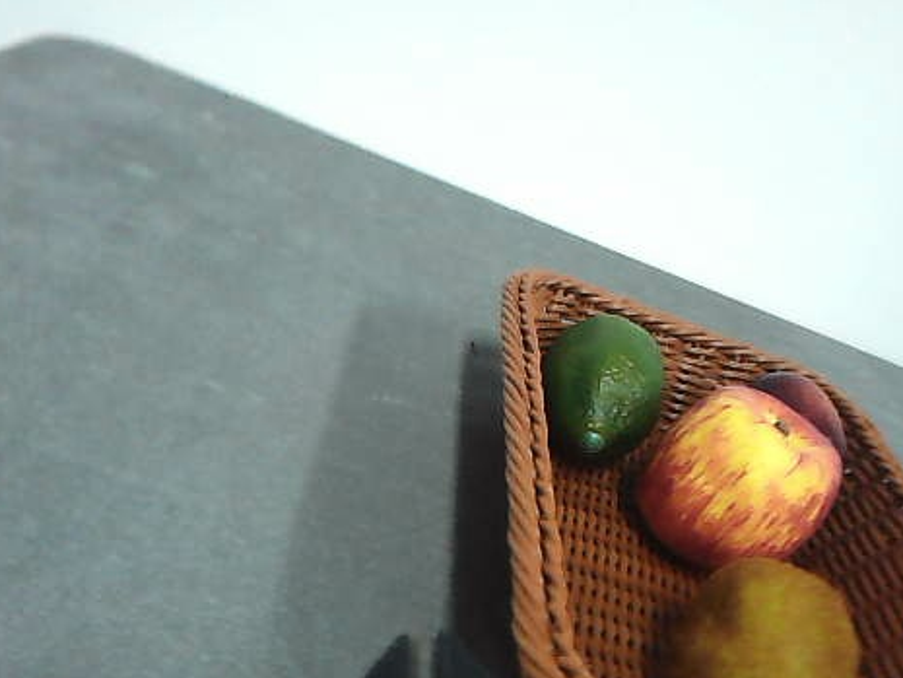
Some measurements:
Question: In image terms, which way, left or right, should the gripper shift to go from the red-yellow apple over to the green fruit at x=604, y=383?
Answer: left

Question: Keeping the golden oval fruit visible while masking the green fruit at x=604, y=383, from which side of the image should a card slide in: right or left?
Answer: left

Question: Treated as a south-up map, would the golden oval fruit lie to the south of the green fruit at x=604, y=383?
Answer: no

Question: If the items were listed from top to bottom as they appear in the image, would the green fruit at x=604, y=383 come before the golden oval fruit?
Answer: yes

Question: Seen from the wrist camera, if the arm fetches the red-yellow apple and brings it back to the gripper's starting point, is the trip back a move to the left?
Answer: yes

